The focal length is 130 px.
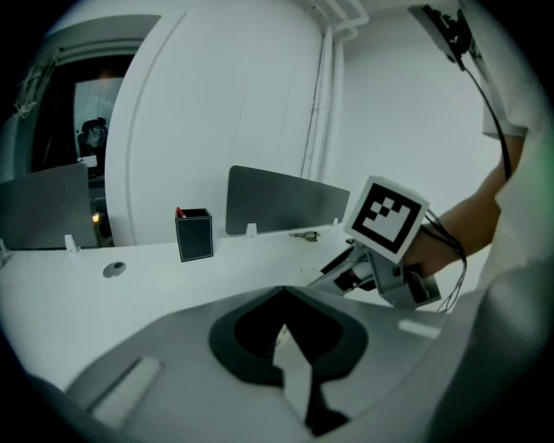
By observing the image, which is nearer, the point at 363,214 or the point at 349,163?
the point at 363,214

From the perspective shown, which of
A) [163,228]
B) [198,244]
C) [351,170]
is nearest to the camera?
[198,244]

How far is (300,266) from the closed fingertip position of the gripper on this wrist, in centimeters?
27.2

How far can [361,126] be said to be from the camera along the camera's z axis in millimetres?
739

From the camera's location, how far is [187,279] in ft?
0.784

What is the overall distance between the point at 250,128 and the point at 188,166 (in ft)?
1.175

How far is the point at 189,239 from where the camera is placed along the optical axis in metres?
0.278

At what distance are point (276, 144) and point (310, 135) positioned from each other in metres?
0.289

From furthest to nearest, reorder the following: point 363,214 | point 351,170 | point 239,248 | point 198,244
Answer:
point 351,170
point 239,248
point 198,244
point 363,214

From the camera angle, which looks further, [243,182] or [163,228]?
[163,228]

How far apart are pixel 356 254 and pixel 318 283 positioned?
0.212 ft

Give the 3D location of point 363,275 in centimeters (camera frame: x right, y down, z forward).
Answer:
(9.9, 6.3, 12.9)

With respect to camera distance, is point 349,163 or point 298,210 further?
point 349,163

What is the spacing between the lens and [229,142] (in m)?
0.543

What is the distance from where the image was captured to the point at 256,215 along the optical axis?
0.470m

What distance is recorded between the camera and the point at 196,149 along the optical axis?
1.530ft

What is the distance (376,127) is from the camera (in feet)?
2.194

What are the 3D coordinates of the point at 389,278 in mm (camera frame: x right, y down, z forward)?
(114, 58, 103)

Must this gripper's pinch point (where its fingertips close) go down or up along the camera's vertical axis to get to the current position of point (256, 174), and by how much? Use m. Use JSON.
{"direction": "up", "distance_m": 0.210}

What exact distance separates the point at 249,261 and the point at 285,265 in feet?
0.327

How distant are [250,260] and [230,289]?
116mm

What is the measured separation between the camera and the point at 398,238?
0.291 feet

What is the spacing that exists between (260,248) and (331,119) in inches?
43.41

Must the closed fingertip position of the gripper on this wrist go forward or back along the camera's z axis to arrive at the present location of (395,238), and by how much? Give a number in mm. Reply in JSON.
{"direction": "back", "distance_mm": 19}

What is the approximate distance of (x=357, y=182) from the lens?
0.844 m

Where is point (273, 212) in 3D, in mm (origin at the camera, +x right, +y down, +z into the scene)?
(-22, -34, 509)

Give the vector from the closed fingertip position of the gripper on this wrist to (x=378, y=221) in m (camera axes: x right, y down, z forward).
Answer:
(0.083, -0.053, -0.008)
